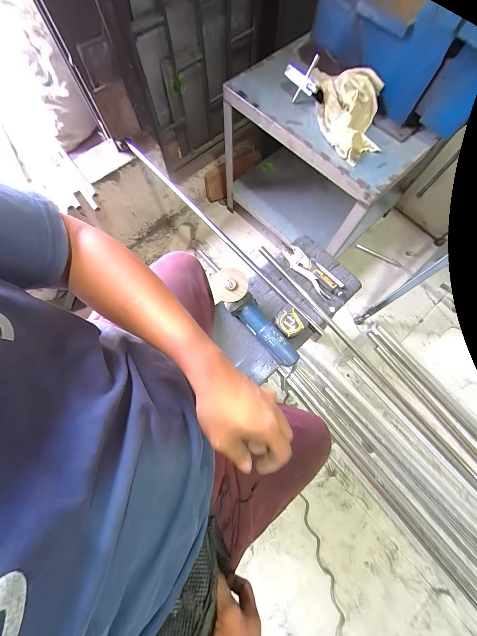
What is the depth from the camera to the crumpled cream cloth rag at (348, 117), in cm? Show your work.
Opposite edges: (351, 68), (351, 166)
Actual size across the line of sight ≈ 26.4 cm
Size in the image = 166 − 68 = 98 px
Focal length ≈ 240 px
Depth = focal length × actual size / size in the image = 240 × 26.4 / 98 = 64.7 cm
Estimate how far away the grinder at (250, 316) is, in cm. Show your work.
Opposite edges: (218, 270), (284, 366)
Actual size across the line of sight ≈ 30.6 cm
Size in the image = √((284 − 218)² + (366 − 270)²) = 116 px
Depth = focal length × actual size / size in the image = 240 × 30.6 / 116 = 63.3 cm
